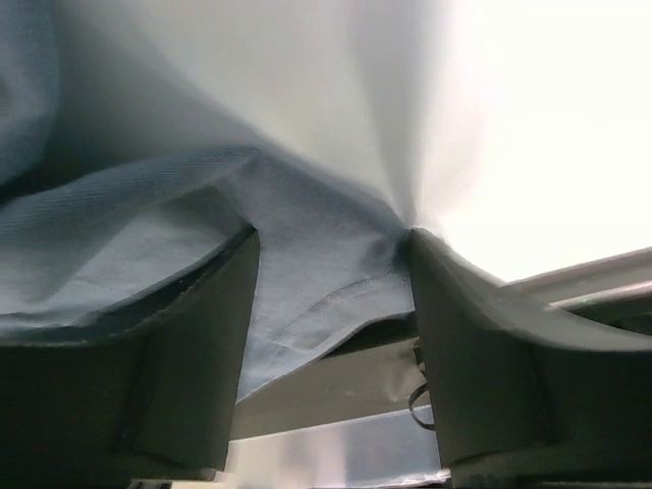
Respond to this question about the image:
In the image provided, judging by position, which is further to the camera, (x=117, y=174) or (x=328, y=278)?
(x=328, y=278)

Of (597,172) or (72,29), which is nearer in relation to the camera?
(72,29)

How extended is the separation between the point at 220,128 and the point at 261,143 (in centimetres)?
1.3

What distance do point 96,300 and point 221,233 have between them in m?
0.071

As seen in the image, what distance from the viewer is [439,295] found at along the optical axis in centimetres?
11.7

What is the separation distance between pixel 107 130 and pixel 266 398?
0.197 meters

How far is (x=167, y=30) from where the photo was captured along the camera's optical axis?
97mm

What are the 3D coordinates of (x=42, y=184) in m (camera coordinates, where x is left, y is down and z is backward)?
(0.094, -0.020, -0.129)

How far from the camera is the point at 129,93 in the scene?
107mm

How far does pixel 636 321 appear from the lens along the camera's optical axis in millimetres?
200

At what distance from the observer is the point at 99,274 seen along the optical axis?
158 millimetres

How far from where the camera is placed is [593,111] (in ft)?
0.410

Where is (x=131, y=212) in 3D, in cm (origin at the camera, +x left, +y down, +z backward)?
(6.7, -1.2, -13.4)

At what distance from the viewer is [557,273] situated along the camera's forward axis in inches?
7.45

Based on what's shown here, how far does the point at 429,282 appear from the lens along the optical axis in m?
0.128

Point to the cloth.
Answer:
[133, 234]

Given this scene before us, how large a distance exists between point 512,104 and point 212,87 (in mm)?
89
